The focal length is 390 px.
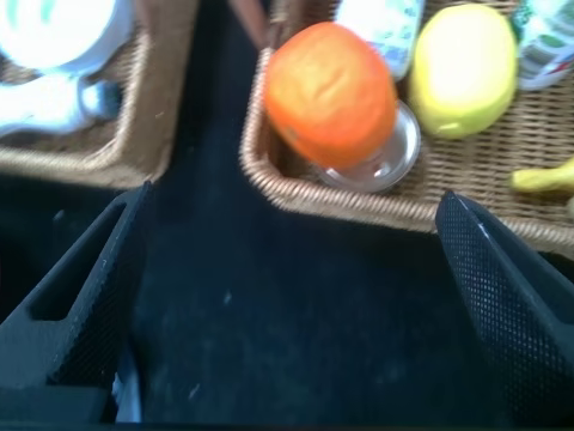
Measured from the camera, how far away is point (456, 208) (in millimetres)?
119

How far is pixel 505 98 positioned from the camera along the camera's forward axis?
232 millimetres

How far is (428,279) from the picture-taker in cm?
27.3

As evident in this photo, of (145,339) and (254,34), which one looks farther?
(145,339)

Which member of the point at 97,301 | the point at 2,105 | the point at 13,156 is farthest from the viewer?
the point at 2,105

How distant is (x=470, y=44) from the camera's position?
226mm

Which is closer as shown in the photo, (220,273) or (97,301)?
(97,301)

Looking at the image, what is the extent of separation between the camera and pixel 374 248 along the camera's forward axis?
27.9cm

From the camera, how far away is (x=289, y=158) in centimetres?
28.1

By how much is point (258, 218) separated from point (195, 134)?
0.279ft

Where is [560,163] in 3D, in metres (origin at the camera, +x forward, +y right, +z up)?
(0.269, 0.183, 0.035)

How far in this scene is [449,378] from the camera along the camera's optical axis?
262 mm

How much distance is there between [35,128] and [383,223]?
271mm

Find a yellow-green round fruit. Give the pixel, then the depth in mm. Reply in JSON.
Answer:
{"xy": [465, 66], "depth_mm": 226}

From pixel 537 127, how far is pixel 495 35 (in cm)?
8.3

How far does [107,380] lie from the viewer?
0.281 ft

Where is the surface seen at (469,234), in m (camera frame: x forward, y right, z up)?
(0.110, 0.050, -0.005)

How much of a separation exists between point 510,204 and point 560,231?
6.6cm
